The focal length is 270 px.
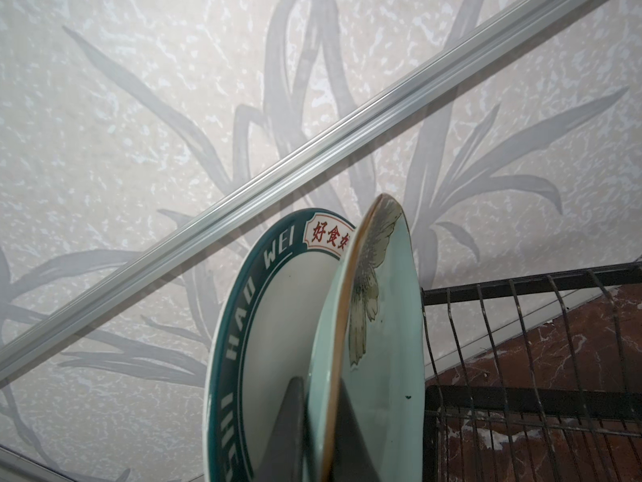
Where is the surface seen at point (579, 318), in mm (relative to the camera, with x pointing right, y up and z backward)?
(375, -105, -391)

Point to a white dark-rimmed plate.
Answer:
(271,334)

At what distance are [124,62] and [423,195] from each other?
1.165ft

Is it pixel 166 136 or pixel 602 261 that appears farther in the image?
pixel 602 261

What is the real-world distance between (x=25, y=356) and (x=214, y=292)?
23.8 cm

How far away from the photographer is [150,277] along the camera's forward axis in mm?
318

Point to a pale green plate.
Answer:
(384, 334)

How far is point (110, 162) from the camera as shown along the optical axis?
30.1 centimetres

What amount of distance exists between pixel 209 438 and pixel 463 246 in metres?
0.39

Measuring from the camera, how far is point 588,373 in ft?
1.12

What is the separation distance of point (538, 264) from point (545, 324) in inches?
3.30

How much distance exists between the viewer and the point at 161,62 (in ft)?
0.88

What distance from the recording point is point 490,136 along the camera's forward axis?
33.0 centimetres

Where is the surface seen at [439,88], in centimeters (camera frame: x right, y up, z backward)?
(11.6, 13.9, -26.4)

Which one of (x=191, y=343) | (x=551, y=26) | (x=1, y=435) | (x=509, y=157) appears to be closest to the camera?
(x=551, y=26)

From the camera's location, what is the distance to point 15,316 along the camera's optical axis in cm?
36.9

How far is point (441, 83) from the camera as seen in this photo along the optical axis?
262mm

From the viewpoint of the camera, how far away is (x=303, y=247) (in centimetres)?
15.2

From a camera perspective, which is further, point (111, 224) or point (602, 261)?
point (602, 261)
